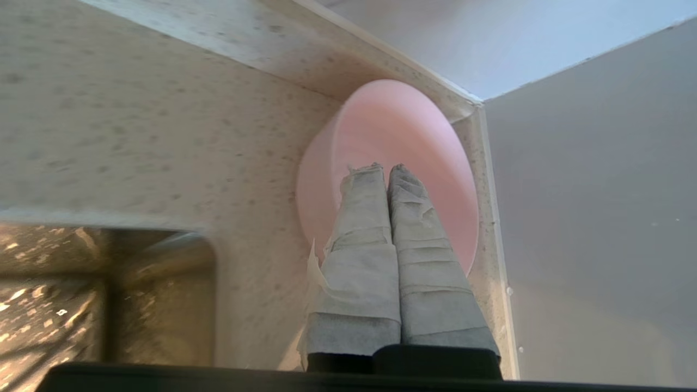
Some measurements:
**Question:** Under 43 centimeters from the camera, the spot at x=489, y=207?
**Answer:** yes

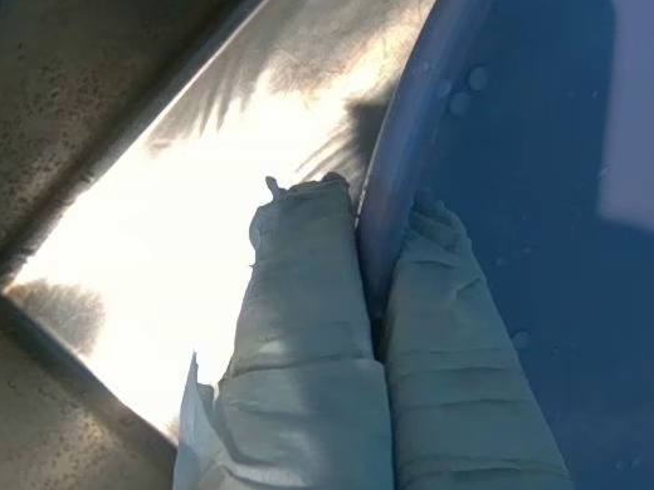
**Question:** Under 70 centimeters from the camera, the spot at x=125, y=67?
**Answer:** yes

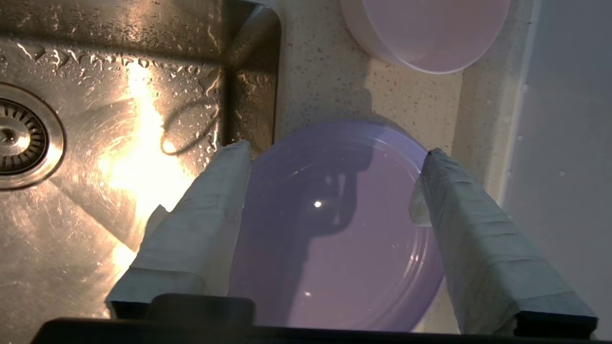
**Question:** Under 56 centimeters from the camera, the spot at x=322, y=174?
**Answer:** yes

